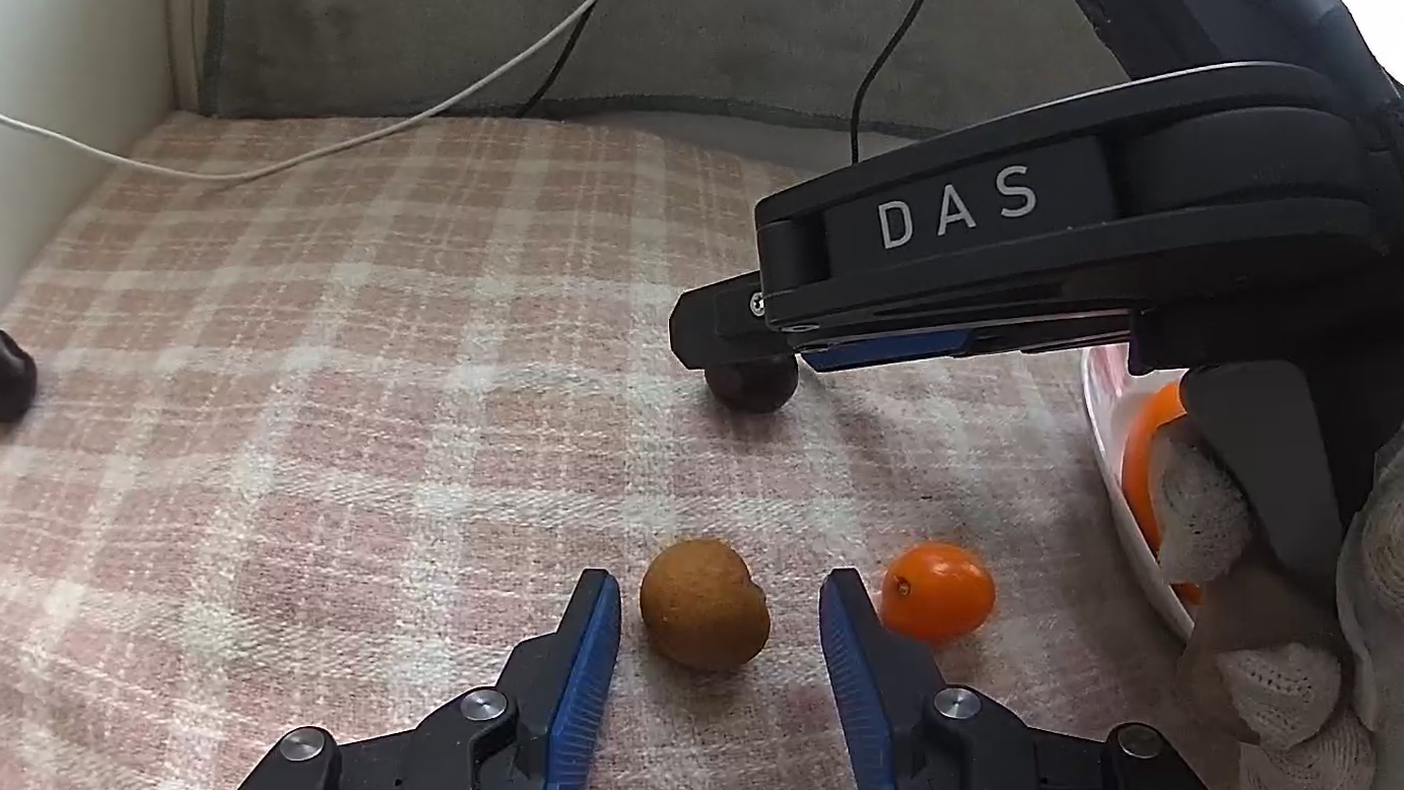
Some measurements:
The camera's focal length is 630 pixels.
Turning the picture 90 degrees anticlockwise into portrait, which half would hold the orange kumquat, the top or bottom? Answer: Top
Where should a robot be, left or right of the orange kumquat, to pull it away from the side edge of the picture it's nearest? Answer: Left
